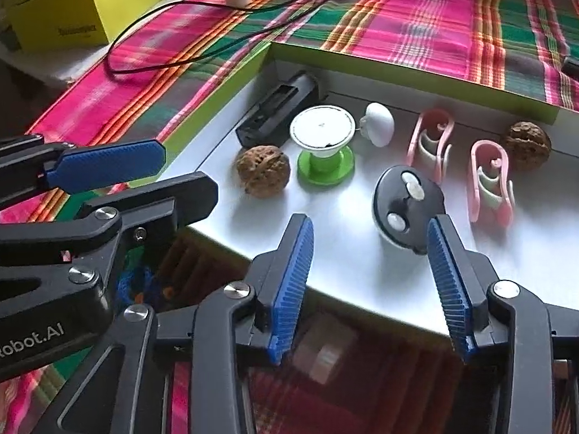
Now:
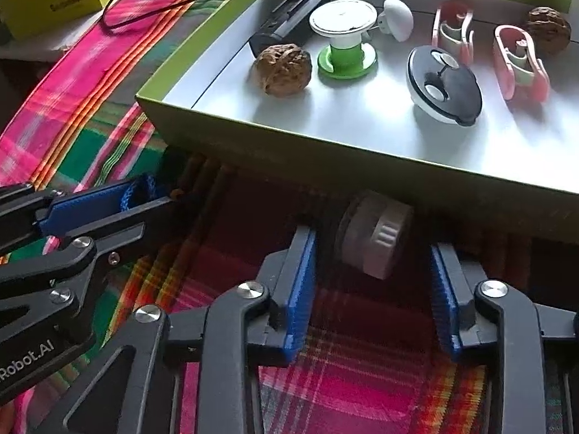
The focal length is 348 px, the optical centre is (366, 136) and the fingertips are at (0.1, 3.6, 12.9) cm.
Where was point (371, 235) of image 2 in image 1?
[315, 357]
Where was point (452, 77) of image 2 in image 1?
[417, 205]
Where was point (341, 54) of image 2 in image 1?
[319, 161]
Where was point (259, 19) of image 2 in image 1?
[248, 104]
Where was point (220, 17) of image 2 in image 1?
[212, 101]
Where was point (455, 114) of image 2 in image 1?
[412, 244]
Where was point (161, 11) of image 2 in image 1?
[161, 67]
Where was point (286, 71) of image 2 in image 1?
[264, 178]
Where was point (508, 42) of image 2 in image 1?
[483, 160]
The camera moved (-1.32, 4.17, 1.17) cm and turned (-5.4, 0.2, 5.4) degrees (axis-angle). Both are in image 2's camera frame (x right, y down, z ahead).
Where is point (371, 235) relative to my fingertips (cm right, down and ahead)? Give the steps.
Same point in image 1: (315, 357)
Lens distortion: too large to triangulate
Depth by eye ≈ 10.4 cm
Right of the camera = (x − centre x) × depth ÷ focal length = (371 − 366) × 10.4 ÷ 348 = 0.1 cm
Down from the camera = (y − centre y) × depth ÷ focal length = (235 − 136) × 10.4 ÷ 348 = 3.0 cm
From the fingertips = (right, down, depth) − fingertips = (0.1, 3.0, 10.4) − (0.1, 3.6, 12.9) = (0.0, -0.6, -2.5) cm
Between the fingers? maybe
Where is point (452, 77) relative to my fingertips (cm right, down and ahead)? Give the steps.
Same point in image 1: (417, 205)
Lens distortion: small
With the camera's turn undone = (417, 205) rotated by (5.4, -0.2, -5.4) degrees = (420, 167)
Parallax in y = 167 − 77 = 90 px
Pixels from centre = 167 − 136 = 31 px
Depth = (focal length × move down − pixels from centre × move ahead) ÷ parallax = (348 × 4.17 − 31 × 1.17) ÷ 90 = (1451.16 − 36.27) ÷ 90 = 1414.89 ÷ 90 = 15.7 cm
Right of the camera ≈ 4.0 cm
Down from the camera ≈ -2.8 cm
From the fingertips = (right, down, depth) − fingertips = (4.0, -2.8, 15.7) − (0.1, 3.6, 12.9) = (3.9, -6.4, 2.8) cm
Between the fingers? no
